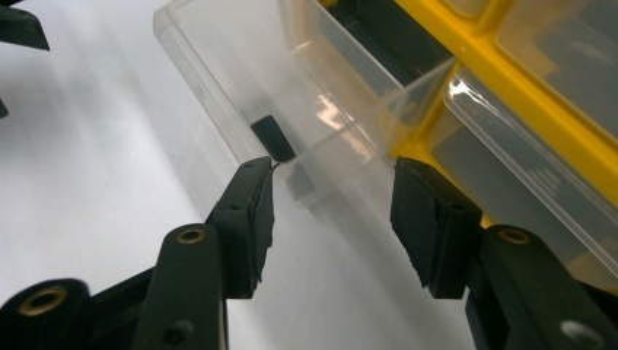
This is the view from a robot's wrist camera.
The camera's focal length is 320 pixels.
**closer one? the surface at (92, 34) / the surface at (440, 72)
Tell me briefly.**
The surface at (440, 72) is closest.

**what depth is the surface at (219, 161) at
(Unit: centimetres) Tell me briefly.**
Estimated at 24.4 cm.

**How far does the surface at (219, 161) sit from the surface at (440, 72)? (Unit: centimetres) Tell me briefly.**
Best guess: 16.8 cm.

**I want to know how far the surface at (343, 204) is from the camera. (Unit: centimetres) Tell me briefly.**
Roughly 22.8 cm from the viewpoint.

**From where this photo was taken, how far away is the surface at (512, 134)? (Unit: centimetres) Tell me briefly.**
The surface at (512, 134) sits about 13.1 cm away.

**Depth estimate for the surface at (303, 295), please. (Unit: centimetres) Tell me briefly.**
Somewhere near 20.7 cm.

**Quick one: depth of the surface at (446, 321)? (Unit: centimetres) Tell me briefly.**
The camera is 19.8 cm from the surface at (446, 321).

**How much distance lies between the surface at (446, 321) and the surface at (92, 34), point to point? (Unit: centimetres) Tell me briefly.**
Around 37.9 cm, point to point.

